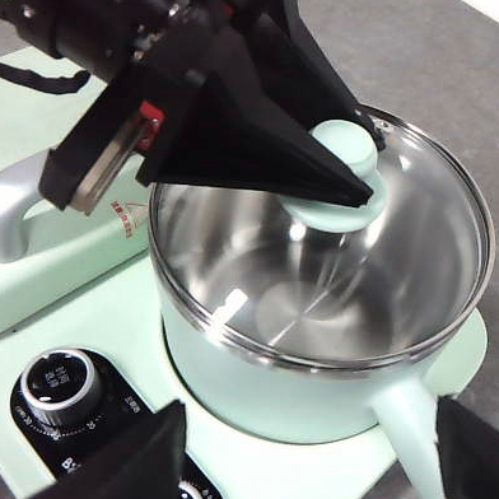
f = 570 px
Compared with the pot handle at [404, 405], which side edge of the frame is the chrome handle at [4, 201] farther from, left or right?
right
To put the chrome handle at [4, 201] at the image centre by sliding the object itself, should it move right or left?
right
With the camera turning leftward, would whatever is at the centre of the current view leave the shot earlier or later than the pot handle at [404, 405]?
later
